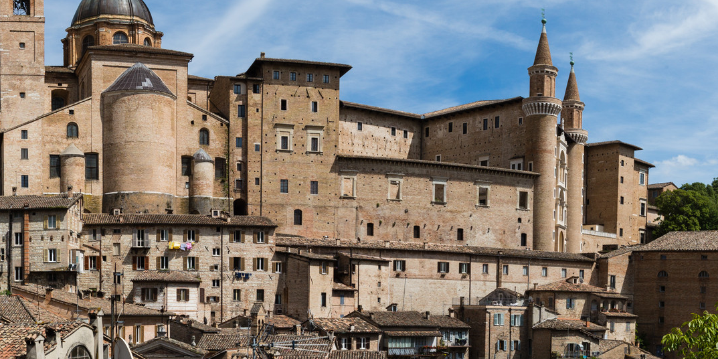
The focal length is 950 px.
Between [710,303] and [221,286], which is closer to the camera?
[221,286]

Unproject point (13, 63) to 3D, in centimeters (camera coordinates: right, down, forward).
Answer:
(-2783, -941, 7362)

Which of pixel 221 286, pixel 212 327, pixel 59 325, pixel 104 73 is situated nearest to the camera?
pixel 59 325

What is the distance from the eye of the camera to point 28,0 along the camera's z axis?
7493 cm

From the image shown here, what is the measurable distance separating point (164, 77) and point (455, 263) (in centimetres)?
2822

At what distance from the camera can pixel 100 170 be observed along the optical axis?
72.5m

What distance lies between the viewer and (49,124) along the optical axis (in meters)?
71.7

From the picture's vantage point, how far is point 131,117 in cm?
7174

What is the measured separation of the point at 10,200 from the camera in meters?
59.1

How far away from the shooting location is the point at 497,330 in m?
66.2

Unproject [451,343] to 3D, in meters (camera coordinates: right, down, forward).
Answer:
(5.94, 10.79, 63.36)

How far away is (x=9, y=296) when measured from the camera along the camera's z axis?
1566 inches

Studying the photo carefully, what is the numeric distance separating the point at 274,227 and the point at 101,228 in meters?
12.3

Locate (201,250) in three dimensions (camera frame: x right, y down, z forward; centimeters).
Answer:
(-1073, 484, 6355)

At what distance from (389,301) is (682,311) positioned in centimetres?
2580

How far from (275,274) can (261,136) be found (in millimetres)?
17481

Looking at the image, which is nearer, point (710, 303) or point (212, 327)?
point (212, 327)

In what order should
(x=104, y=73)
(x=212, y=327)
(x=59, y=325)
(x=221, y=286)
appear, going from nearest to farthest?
(x=59, y=325) → (x=212, y=327) → (x=221, y=286) → (x=104, y=73)

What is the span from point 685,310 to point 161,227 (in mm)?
44162

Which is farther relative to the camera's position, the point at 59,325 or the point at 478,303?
the point at 478,303

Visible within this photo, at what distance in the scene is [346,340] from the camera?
54518 mm

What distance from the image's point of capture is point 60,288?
55.3 meters

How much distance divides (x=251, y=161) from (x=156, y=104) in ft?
33.1
